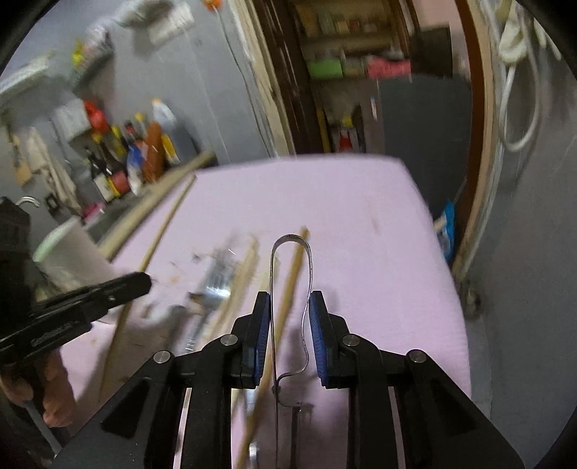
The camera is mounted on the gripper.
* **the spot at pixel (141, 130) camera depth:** 0.63m
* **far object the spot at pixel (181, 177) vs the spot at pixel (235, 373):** the spot at pixel (181, 177)
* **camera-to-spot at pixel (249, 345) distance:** 0.08m
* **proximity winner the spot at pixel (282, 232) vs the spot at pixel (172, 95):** the spot at pixel (282, 232)
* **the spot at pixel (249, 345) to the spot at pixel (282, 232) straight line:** 0.18m
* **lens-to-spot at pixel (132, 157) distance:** 0.57m
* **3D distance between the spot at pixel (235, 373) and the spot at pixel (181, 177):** 0.60m
